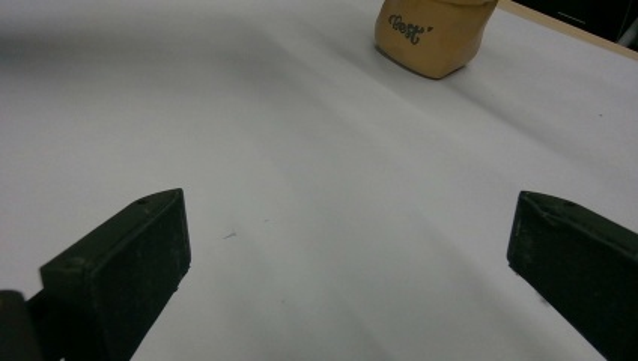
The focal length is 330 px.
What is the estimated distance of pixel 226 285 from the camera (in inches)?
5.64

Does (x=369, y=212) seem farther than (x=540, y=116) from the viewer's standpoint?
No

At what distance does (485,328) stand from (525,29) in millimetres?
324

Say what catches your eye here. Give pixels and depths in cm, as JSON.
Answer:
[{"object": "tan wooden cup", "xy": [432, 33], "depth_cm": 23.4}]

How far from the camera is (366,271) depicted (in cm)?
15.1

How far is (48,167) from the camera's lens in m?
0.180

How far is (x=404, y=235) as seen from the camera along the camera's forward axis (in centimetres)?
16.5

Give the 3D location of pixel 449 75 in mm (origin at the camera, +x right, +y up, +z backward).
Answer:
(107, 85, -266)

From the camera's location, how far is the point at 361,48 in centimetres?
28.5

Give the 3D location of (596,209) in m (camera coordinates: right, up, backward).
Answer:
(0.157, -0.017, -0.183)

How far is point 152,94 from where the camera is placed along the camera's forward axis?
0.227 m

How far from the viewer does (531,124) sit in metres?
0.231

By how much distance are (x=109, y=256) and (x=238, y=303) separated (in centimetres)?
8.8

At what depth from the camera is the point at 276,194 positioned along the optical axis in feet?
0.582

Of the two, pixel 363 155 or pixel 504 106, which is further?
pixel 504 106

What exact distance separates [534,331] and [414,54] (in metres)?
0.197

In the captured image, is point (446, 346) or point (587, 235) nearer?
point (587, 235)

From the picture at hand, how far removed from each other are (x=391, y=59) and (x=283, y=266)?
0.674 ft
